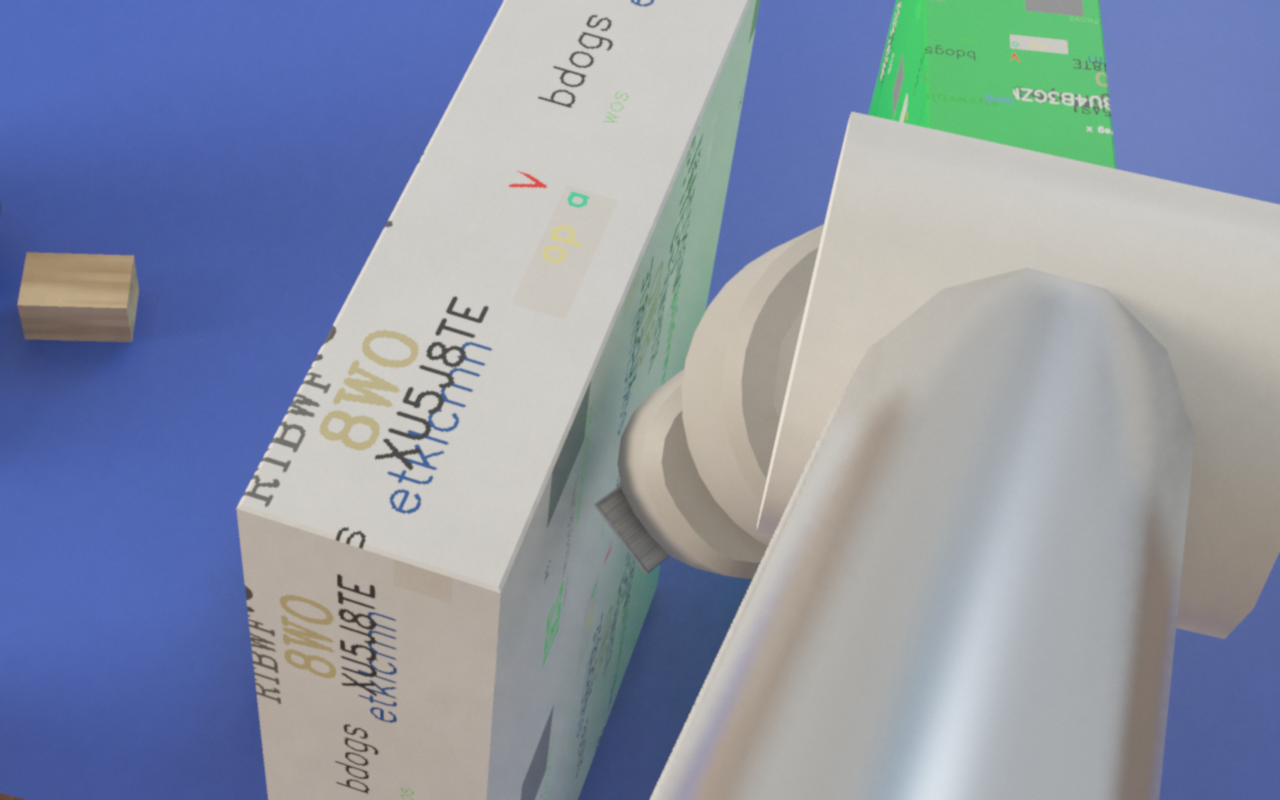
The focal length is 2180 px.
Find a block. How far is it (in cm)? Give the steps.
Pixel: (78, 297)
Edge pixels: (19, 295), (137, 299)
Size in the image = sqrt((137 - 19)**2 + (299 - 295)**2) = 118 px
True size ~ 4.4 cm
Distance from the camera = focal length * true size / size in the image = 2180 * 4.4 / 118 = 81.3 cm
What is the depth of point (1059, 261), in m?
0.306
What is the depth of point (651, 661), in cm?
78.7
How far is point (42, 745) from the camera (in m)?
0.746
